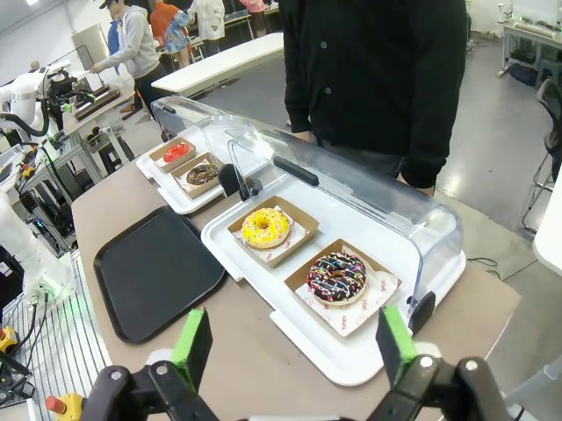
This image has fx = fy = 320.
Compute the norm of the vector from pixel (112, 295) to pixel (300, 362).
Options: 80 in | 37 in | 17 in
17 in

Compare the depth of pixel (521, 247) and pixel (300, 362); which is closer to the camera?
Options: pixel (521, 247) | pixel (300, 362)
pixel (300, 362)

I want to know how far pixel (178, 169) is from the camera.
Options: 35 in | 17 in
35 in

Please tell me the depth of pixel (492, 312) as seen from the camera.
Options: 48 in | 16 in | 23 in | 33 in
16 in

